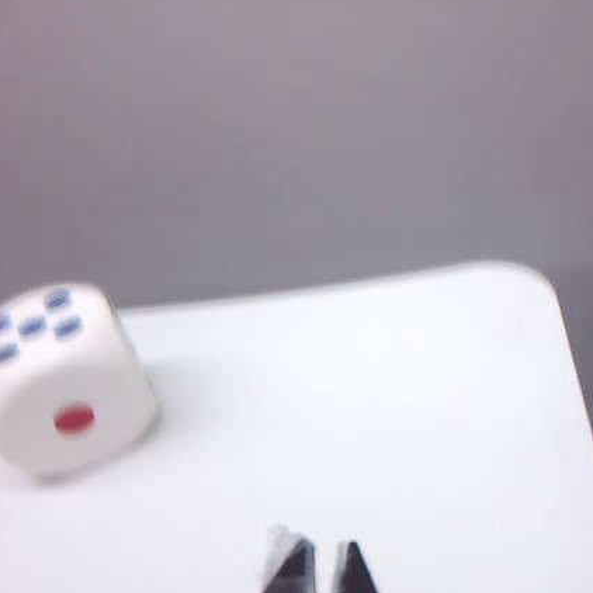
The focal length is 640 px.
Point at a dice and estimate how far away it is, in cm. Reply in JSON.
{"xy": [59, 394], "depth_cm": 34.4}
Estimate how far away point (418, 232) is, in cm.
83.6
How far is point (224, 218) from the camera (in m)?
0.845
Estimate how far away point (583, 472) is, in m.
0.333
